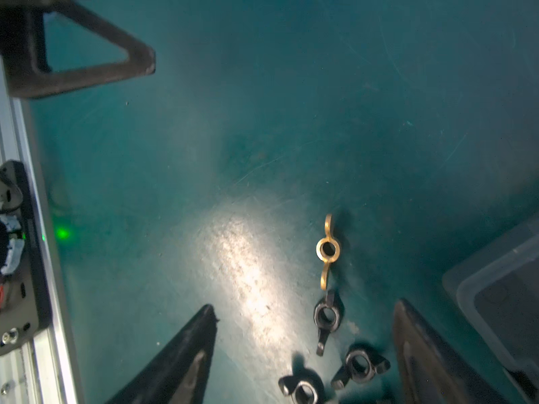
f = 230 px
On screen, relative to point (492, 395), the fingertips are higher.
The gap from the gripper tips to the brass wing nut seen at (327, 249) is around 3.2 in.
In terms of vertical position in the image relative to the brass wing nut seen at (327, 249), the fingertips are further down.
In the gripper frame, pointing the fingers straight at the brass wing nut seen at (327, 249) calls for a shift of 0.8 in to the right and 0.9 in down.
